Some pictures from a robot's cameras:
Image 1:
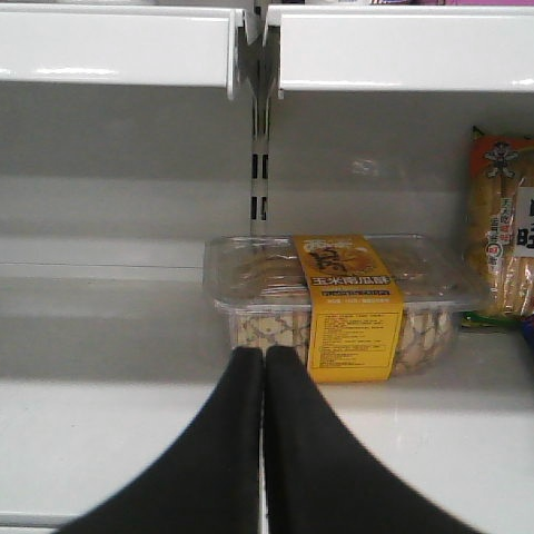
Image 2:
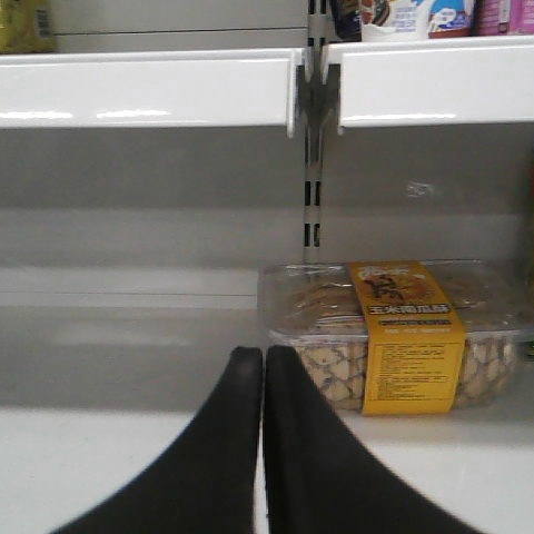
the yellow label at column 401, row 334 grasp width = 74 millimetres
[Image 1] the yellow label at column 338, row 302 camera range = 433 millimetres
